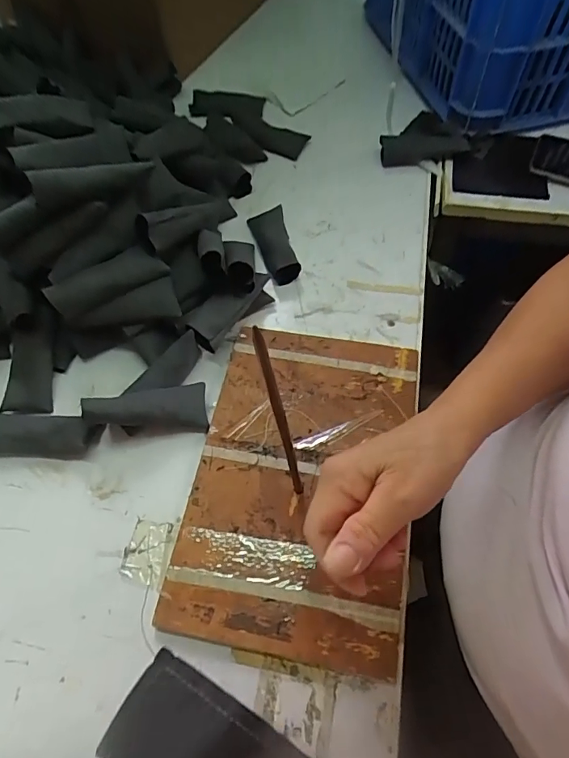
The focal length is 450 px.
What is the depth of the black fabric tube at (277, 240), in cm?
50.9
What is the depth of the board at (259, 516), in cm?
38.7
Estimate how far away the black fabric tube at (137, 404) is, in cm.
40.2
